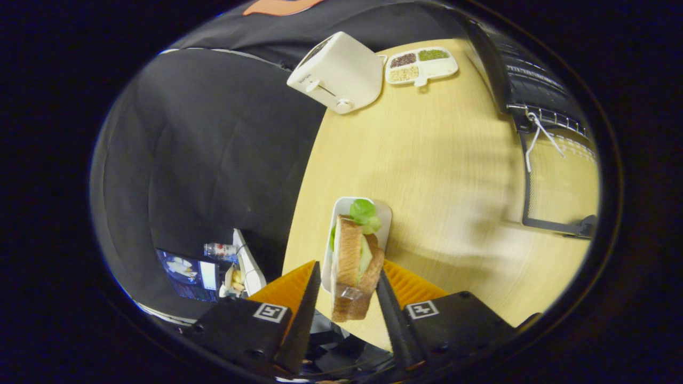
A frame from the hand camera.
Q: what is distance between the light wooden table at x=437, y=160 and the white pop-up toaster at x=337, y=72
Reply in plain English.
A: Straight-line distance, the light wooden table at x=437, y=160 to the white pop-up toaster at x=337, y=72: 23.3 cm.
Q: How far away from the viewer does the white pop-up toaster at x=337, y=72 sit? Use a full sentence.
A: Judging by eye, the white pop-up toaster at x=337, y=72 is 22.0 cm from the camera.
Q: Report the depth value at the light wooden table at x=437, y=160. Use a full sentence.
A: Looking through the camera, the light wooden table at x=437, y=160 is about 20.4 cm away.
